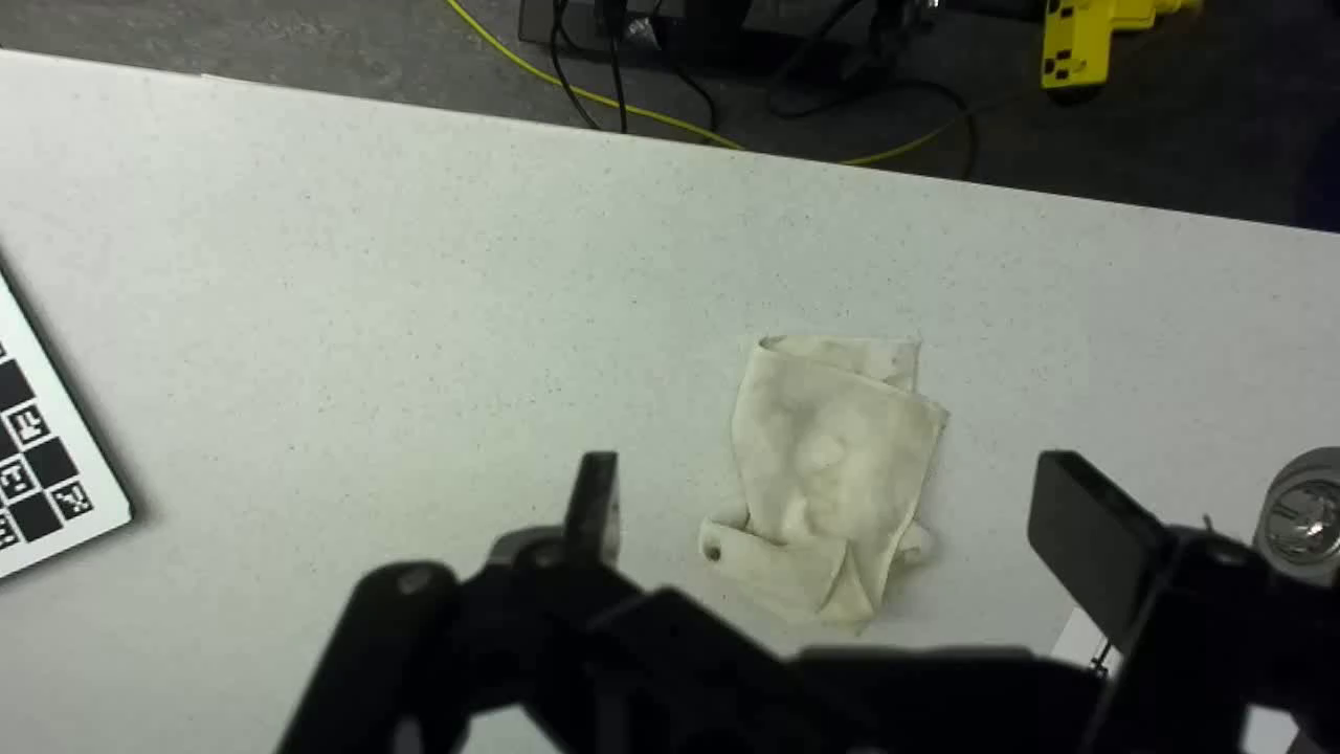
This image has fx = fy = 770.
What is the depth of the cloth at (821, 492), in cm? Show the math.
True size ≈ 22.0 cm
Endpoints: (806, 621), (840, 339)
Apparent size = sqrt((840 - 806)^2 + (621 - 339)^2) = 284 px
Depth = focal length * true size / apparent size = 770 * 22.0 / 284 = 59.6 cm
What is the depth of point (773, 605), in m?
0.59
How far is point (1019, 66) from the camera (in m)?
1.32
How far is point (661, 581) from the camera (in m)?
0.59
